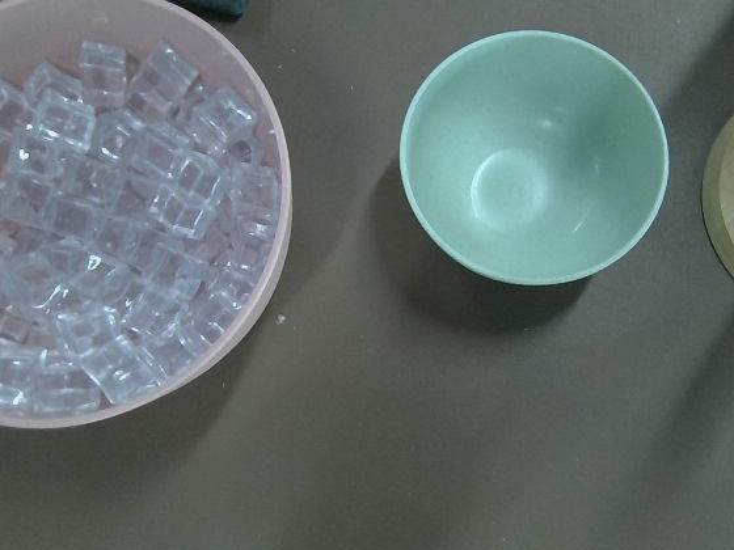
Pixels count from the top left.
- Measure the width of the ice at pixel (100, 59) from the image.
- Roughly 0.02 m.
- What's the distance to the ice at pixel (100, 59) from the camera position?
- Approximately 0.31 m.
